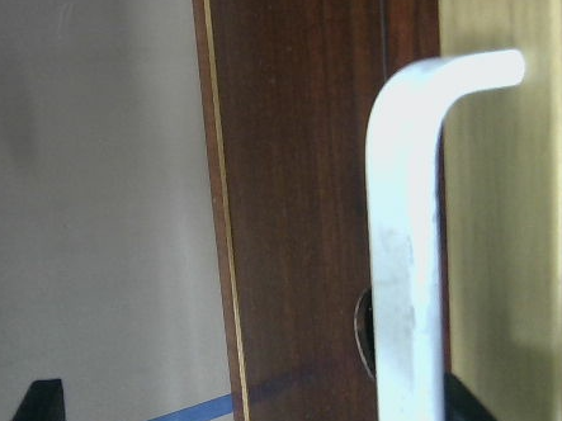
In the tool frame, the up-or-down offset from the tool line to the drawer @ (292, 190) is 4.7 cm up.
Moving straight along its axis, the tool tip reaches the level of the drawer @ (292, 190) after 6.0 cm.
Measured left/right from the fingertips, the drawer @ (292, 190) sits 2.3 cm right.
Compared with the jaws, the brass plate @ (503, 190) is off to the right.
